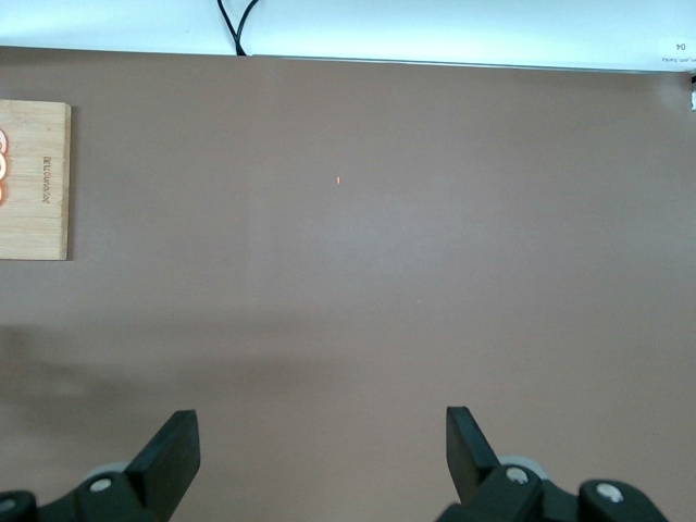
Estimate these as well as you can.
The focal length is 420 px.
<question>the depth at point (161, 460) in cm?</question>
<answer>Close to 11.9 centimetres.</answer>
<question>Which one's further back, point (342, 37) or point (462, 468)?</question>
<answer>The farther one is point (342, 37).</answer>
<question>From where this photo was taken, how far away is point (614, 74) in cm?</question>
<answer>Somewhere near 69.0 centimetres.</answer>
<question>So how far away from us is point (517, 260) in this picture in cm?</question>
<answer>That's 67.7 centimetres.</answer>
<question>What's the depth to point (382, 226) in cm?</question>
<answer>Roughly 66.5 centimetres from the viewpoint.</answer>
